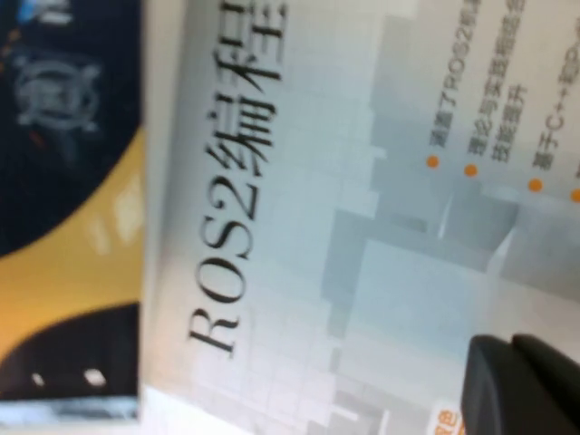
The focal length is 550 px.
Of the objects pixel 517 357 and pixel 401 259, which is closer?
pixel 517 357

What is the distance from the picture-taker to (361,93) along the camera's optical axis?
0.435ft

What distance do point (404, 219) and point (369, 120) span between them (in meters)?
0.026

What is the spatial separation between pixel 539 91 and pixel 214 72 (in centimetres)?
8.0

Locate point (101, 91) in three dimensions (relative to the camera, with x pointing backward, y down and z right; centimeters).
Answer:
(-15.8, -3.9, -5.3)

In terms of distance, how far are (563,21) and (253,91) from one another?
0.237ft

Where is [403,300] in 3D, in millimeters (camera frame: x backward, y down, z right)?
(-141, 18, 30)

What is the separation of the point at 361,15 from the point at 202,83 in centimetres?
4.6

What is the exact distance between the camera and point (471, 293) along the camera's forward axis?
0.438 ft

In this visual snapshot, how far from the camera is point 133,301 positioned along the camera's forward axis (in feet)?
0.583

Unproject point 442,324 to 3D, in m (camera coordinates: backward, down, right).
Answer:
(-0.138, 0.024, 0.039)

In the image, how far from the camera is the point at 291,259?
0.152 metres

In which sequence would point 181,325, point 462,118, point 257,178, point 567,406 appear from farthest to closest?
point 181,325 > point 257,178 > point 462,118 > point 567,406

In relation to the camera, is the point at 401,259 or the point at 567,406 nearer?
the point at 567,406

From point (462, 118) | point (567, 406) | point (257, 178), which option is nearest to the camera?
point (567, 406)

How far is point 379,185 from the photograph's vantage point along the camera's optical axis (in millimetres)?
136

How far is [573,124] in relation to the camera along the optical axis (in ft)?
0.381

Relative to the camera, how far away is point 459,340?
0.138 metres

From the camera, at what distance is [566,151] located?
11.8 cm

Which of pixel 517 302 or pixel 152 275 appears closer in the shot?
pixel 517 302

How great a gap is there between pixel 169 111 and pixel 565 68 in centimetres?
10.0

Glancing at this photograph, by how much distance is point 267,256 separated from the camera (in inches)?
6.08

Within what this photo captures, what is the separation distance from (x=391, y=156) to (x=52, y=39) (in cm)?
10.0
